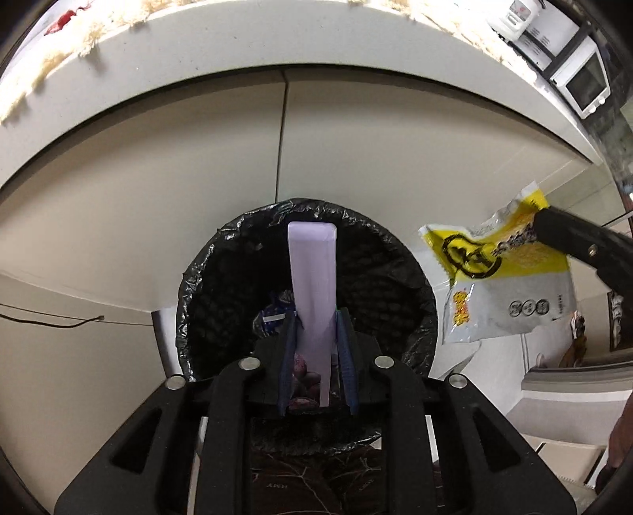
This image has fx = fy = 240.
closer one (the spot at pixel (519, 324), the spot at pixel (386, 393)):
spot at pixel (386, 393)
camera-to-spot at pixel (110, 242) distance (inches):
8.1
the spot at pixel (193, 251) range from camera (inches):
12.4
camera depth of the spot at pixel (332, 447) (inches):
7.8
